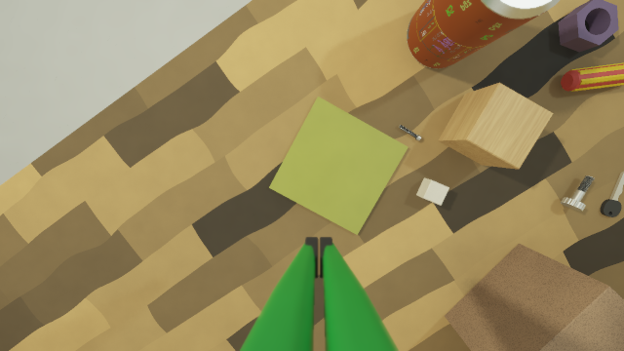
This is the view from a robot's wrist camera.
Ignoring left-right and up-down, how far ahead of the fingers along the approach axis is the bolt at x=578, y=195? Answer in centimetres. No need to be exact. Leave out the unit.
17
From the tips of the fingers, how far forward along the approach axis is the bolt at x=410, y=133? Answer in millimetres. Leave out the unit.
180
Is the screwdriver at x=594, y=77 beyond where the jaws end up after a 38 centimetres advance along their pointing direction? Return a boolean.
False
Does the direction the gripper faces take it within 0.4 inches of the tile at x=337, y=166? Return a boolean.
False
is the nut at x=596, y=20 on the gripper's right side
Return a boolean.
True
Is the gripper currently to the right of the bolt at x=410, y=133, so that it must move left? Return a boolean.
False
